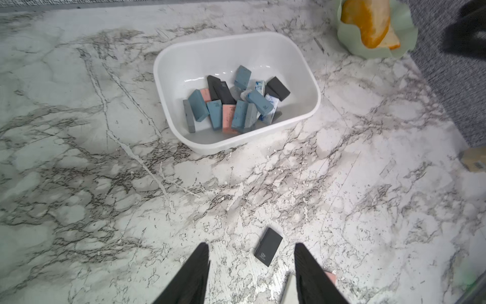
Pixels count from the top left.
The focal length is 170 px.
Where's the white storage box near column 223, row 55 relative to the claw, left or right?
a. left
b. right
a
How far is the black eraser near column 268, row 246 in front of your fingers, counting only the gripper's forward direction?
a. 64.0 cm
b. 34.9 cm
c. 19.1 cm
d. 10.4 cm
d
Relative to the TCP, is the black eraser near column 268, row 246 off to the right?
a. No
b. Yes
b
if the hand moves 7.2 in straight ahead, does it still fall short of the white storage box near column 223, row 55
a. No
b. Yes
b
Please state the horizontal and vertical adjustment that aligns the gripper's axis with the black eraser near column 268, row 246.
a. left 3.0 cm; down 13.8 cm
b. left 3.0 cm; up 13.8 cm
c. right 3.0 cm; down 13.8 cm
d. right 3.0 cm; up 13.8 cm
c
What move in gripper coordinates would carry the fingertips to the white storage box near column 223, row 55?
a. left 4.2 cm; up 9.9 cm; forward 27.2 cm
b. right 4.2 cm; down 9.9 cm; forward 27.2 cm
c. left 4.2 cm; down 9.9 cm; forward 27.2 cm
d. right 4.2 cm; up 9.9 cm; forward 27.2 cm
a
